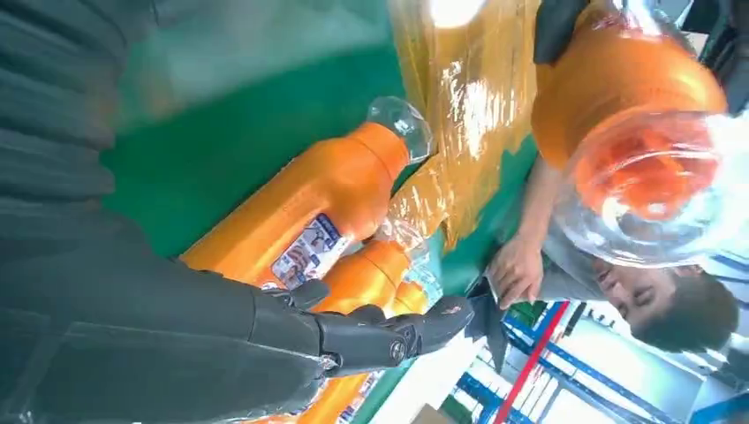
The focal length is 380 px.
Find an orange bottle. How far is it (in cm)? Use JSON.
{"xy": [279, 240], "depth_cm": 22.1}
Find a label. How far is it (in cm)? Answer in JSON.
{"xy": [307, 260], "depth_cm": 23.5}
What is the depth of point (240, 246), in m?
0.211
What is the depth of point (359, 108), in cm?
31.7
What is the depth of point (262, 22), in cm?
22.3
